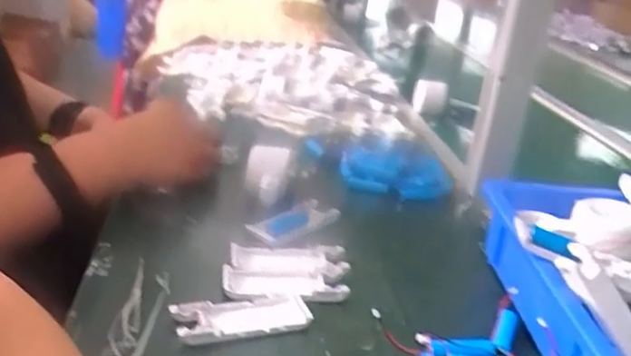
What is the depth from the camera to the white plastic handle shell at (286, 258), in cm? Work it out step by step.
Edges: (230, 249), (344, 253)
Actual size across the view ≈ 10.6 cm
Size in pixels = √((344 − 230)² + (253 − 249)²) = 114 px
Focal length ≈ 630 px
Depth = focal length × actual size / size in pixels = 630 × 10.6 / 114 = 58.6 cm
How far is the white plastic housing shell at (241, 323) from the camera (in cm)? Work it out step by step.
Edges: (175, 329), (312, 313)
Actual size across the view ≈ 10.9 cm
Size in pixels = √((312 − 175)² + (329 − 313)²) = 138 px
Depth = focal length × actual size / size in pixels = 630 × 10.9 / 138 = 49.8 cm
